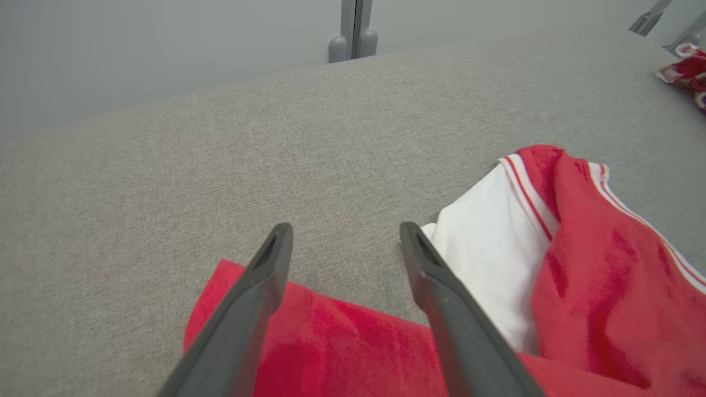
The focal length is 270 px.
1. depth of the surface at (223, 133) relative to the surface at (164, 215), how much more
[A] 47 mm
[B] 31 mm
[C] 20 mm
A
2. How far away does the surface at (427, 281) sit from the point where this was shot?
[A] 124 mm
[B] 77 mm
B
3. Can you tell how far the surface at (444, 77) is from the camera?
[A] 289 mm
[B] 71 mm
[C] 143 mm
A
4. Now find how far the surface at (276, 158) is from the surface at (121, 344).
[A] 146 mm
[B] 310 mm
A
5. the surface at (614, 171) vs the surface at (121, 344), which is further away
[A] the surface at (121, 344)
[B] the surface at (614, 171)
B
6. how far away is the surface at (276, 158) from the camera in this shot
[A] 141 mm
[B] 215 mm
B
